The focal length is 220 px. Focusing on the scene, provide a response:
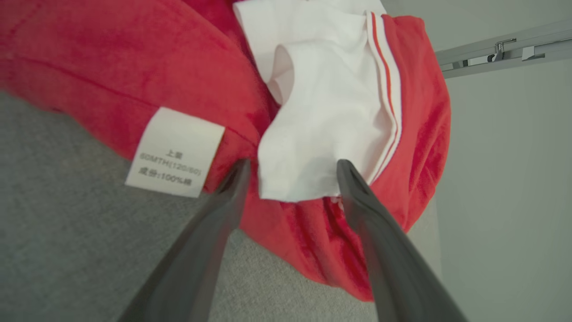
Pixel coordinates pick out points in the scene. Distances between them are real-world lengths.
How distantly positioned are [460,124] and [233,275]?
59.9 cm

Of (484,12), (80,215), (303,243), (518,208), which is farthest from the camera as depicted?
(518,208)

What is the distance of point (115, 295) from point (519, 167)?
67.4cm

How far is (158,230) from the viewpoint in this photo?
0.08 m

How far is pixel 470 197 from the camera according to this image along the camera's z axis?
529 mm

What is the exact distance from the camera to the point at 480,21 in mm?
393

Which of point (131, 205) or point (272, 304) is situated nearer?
point (131, 205)

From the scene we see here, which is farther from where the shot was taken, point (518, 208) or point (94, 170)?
point (518, 208)

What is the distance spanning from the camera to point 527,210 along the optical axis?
46.1 centimetres

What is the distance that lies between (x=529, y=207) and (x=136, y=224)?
711 millimetres

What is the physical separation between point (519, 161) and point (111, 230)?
2.197 feet

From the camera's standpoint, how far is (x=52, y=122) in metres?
0.06

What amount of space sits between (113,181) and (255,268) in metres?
0.07

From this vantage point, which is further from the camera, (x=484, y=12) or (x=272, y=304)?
(x=484, y=12)

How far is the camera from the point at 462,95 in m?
0.47

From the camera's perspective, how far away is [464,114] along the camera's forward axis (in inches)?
18.95

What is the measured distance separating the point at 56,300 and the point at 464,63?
0.64m

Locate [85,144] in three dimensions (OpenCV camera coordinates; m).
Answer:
(-0.063, -0.003, 0.066)

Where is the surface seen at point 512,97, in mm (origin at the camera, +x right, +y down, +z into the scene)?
(451, -115, 412)

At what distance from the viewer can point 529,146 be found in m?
0.42

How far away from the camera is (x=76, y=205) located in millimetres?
64

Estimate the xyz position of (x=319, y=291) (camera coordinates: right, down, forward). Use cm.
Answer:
(1.8, 7.5, 11.8)

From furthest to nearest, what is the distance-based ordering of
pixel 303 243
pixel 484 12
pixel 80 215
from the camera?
pixel 484 12 > pixel 303 243 > pixel 80 215
